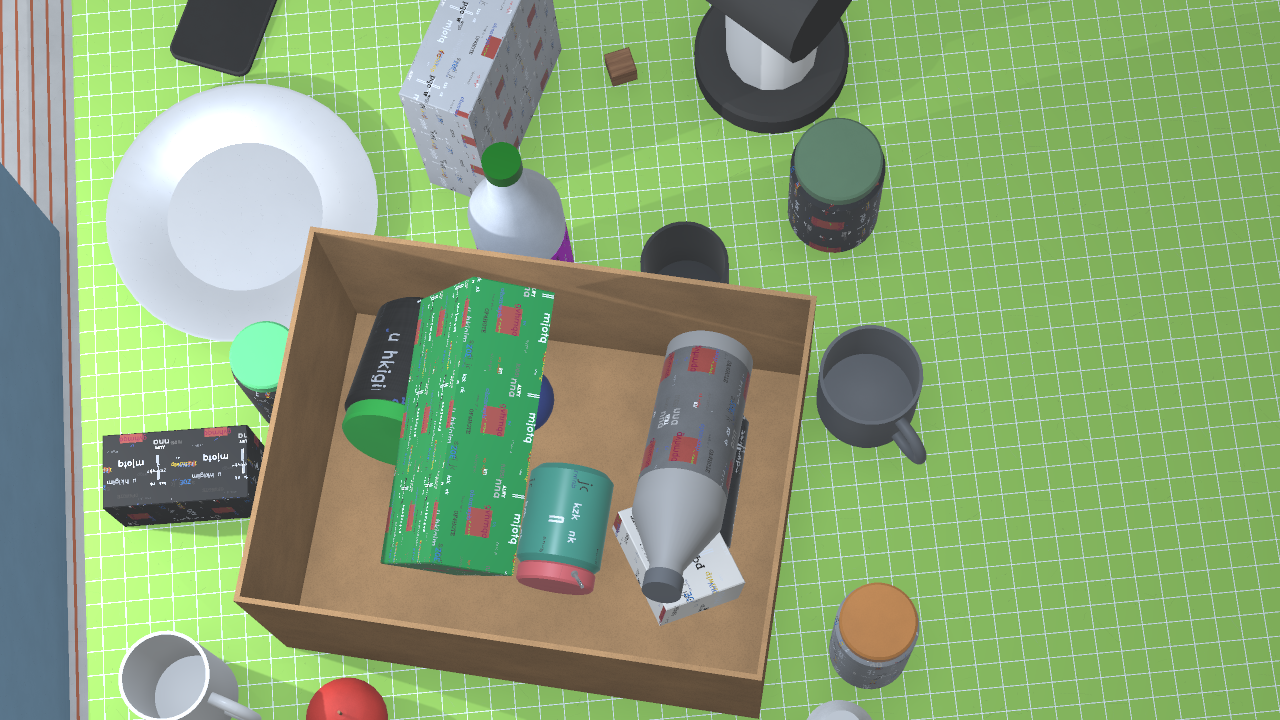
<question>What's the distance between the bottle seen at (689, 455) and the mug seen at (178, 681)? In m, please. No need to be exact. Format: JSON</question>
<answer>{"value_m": 0.5}</answer>
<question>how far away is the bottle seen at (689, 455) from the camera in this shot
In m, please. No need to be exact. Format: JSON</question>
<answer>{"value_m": 1.8}</answer>
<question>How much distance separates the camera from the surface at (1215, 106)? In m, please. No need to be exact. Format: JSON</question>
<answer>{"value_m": 2.1}</answer>
